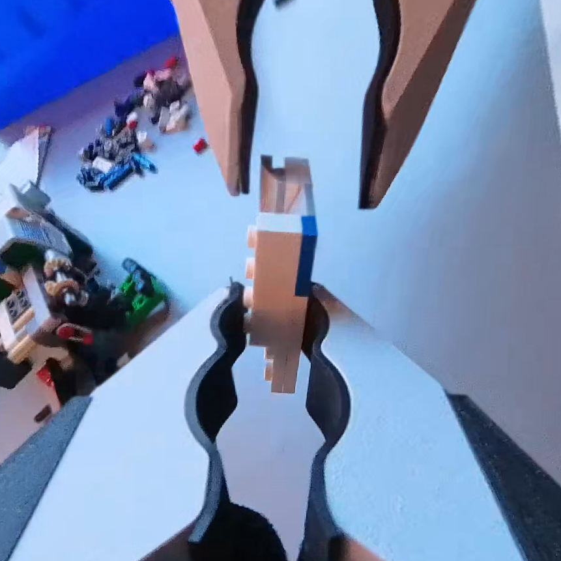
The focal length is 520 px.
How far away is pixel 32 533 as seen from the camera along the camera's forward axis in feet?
0.218

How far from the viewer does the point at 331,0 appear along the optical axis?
14.87 inches

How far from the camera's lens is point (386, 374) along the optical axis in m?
0.100

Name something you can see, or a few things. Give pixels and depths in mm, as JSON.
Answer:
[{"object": "tabletop", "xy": [445, 197], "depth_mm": 249}]

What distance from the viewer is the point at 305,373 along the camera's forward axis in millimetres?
229

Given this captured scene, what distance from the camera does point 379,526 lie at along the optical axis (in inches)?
2.69

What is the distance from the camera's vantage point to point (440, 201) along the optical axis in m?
0.249
